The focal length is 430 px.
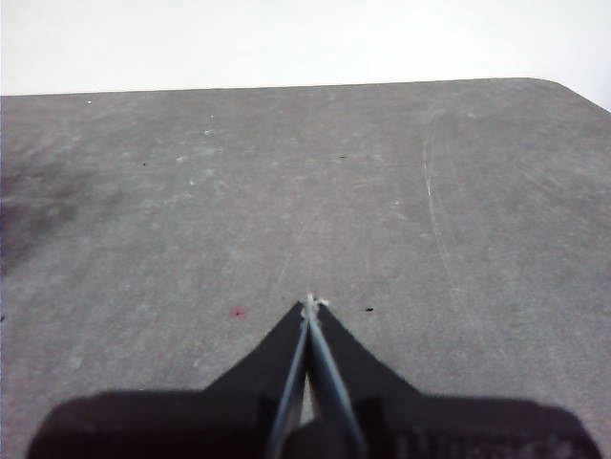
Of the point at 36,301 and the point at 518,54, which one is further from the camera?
the point at 518,54

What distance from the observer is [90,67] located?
0.702 m

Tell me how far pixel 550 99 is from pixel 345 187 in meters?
0.405

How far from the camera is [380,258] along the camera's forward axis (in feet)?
1.112

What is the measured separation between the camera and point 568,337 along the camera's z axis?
27.0cm

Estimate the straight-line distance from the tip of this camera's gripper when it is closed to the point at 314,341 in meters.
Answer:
0.027

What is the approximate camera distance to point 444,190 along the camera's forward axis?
1.395ft

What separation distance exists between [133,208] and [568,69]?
720 mm

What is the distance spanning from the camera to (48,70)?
0.702 metres

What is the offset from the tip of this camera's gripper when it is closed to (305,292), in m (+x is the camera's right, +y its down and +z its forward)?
(-0.005, 0.020, 0.176)

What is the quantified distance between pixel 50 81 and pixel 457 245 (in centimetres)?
70.8

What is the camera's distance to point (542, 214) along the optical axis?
0.384 meters

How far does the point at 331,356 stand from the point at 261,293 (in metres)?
0.221

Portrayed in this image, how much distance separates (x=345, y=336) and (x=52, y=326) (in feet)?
0.851

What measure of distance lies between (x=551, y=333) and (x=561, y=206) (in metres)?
0.168

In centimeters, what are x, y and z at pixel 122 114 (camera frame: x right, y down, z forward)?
(-27.8, -16.6, 63.0)

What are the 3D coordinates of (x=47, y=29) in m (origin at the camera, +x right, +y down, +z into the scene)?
(-0.412, -0.308, 0.667)

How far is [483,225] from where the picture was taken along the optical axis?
374 mm

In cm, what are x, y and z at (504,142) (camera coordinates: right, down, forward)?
(22.8, -10.1, 51.5)

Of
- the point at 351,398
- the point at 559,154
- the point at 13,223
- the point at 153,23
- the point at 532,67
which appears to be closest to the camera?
the point at 351,398

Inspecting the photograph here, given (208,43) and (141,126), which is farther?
(208,43)

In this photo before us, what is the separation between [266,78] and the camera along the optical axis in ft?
2.367

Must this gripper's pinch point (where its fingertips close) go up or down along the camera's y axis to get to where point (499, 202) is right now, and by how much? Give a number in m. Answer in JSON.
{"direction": "up", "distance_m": 0.050}

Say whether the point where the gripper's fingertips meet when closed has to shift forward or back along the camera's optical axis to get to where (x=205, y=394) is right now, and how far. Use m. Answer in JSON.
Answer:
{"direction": "back", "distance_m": 0.076}

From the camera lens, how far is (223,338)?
27.6cm

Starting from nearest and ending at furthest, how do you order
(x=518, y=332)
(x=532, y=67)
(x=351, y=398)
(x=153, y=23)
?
(x=351, y=398) < (x=518, y=332) < (x=153, y=23) < (x=532, y=67)

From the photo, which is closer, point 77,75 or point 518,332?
point 518,332
